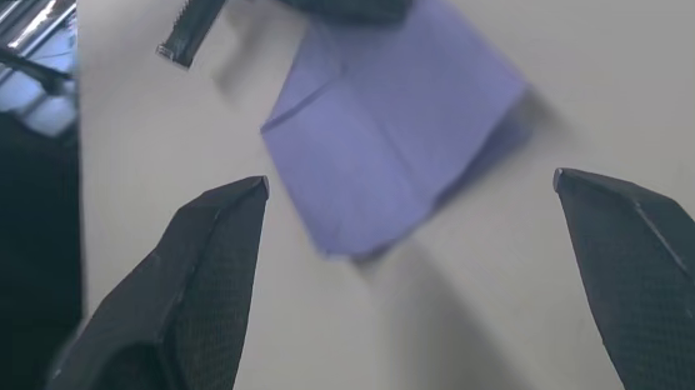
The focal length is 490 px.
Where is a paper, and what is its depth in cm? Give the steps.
Location: (388, 116)
Opposite edges: (287, 189), (477, 32)
Size in pixels = sqrt((477 - 287)**2 + (189 - 32)**2) = 246 px
Real size ~ 8.3 cm
Depth = focal length * real size / size in pixels = 490 * 8.3 / 246 = 16.5 cm
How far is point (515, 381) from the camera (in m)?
0.111
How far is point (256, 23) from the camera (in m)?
0.228
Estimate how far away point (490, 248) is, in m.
0.130
